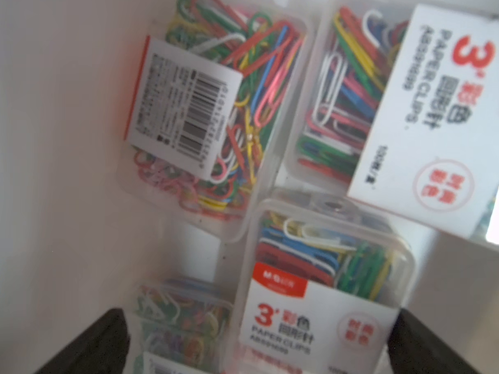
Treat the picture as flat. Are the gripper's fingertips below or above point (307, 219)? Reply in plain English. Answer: In the picture, the gripper's fingertips are below point (307, 219).
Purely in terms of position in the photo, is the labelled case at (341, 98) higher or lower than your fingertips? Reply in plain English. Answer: In the photo, the labelled case at (341, 98) appears higher than the fingertips.
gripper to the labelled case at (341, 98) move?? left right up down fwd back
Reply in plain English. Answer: For the jaws to reach the labelled case at (341, 98), they need to travel 25 mm to the right, 69 mm up and 16 mm forward.
